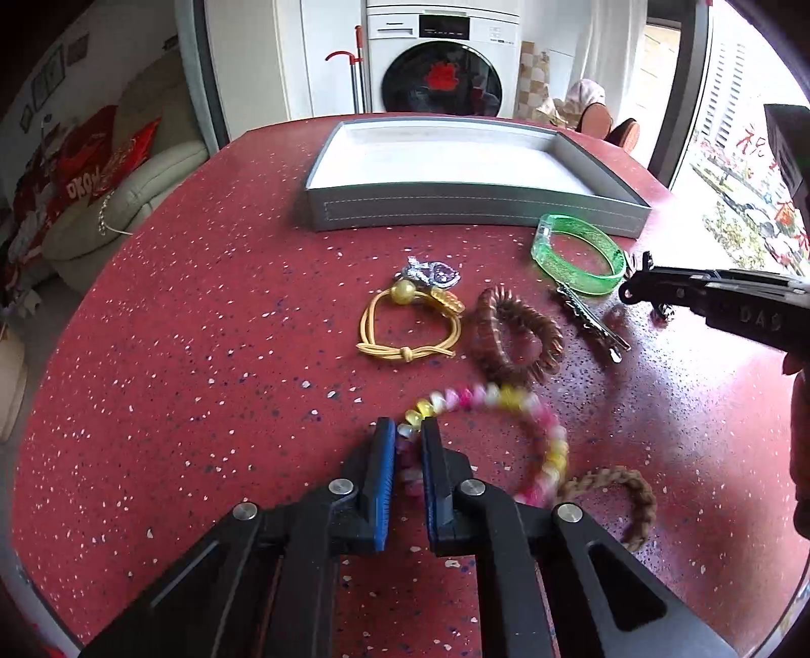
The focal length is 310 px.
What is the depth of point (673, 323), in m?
0.166
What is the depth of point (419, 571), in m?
0.096
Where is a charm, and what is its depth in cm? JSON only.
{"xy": [429, 275], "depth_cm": 17.4}
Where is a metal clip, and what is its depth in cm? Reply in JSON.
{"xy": [589, 323], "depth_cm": 15.7}
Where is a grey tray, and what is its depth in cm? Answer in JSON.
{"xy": [398, 170], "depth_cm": 27.1}
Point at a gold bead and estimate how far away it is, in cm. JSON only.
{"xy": [403, 291], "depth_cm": 16.4}
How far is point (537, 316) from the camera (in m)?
0.151
